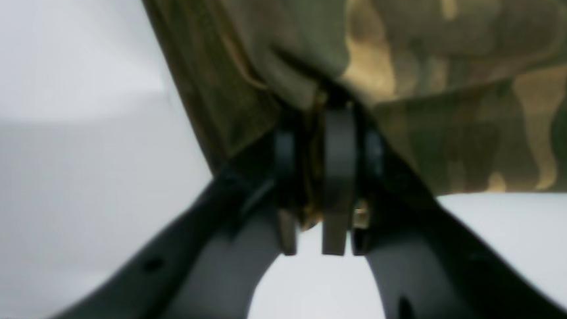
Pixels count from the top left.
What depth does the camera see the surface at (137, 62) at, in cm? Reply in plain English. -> Looking through the camera, the surface at (137, 62) is about 12.0 centimeters away.
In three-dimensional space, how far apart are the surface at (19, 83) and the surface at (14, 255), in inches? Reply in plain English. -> Measured in 3D, the distance from the surface at (19, 83) to the surface at (14, 255) is 3.2 inches.
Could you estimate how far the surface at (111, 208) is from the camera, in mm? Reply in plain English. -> The estimated depth of the surface at (111, 208) from the camera is 146 millimeters.
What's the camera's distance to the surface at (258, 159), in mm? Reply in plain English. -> The distance between the lens and the surface at (258, 159) is 93 millimeters.
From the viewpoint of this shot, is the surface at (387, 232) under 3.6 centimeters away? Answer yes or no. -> no
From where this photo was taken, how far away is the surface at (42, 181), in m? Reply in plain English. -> In camera coordinates, the surface at (42, 181) has a depth of 0.149 meters.
